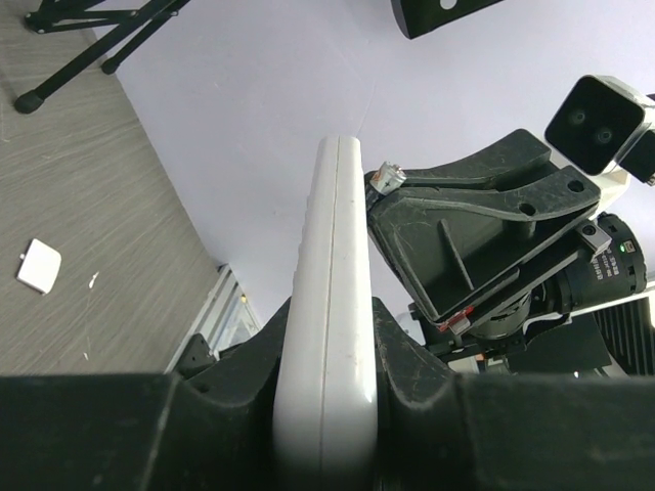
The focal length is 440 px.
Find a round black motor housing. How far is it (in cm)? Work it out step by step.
Position in the image: (595, 281)
Opposite edges: (576, 309), (634, 237)
Size in the image = √((634 - 576)² + (309 - 237)²) = 92 px
True size ≈ 5.7 cm
Depth = focal length × true size / size in the image = 440 × 5.7 / 92 = 27.3 cm
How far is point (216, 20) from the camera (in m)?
0.679
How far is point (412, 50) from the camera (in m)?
0.692
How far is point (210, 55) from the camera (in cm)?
69.9
